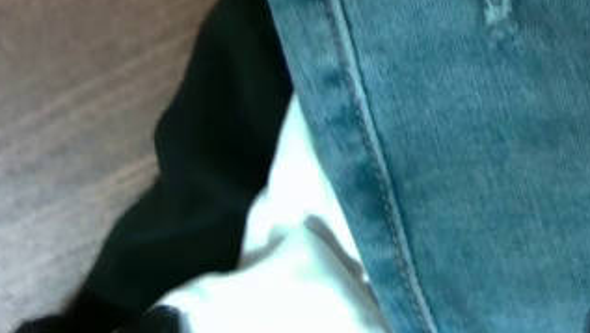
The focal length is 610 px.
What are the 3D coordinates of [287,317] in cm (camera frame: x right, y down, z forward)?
(-0.1, 4.0, 16.6)

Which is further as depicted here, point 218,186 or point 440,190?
point 218,186

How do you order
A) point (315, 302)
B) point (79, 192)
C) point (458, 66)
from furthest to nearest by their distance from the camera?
point (79, 192), point (315, 302), point (458, 66)

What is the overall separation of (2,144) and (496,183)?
0.463 feet

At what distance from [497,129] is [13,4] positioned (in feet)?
0.458

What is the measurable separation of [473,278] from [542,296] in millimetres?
17

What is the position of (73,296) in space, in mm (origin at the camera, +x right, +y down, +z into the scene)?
(-65, 38, 195)

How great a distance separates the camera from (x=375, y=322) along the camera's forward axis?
165 mm

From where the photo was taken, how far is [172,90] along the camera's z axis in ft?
0.590

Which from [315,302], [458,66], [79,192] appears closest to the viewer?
[458,66]

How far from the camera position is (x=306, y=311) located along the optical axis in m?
0.165

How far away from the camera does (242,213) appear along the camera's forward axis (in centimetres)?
16.6

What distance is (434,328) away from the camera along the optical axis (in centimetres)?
15.1

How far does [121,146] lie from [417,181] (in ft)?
0.295

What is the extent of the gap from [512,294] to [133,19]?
12.7cm

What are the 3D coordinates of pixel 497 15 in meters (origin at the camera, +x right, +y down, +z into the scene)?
(0.046, -0.034, 0.130)

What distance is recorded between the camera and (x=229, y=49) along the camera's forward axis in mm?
161

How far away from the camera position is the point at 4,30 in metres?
0.183

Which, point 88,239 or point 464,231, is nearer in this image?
point 464,231

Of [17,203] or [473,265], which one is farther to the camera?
[17,203]

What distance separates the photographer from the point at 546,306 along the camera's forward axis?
0.465 feet

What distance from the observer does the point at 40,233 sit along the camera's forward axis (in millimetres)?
193

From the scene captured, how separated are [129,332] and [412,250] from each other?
7.9 cm
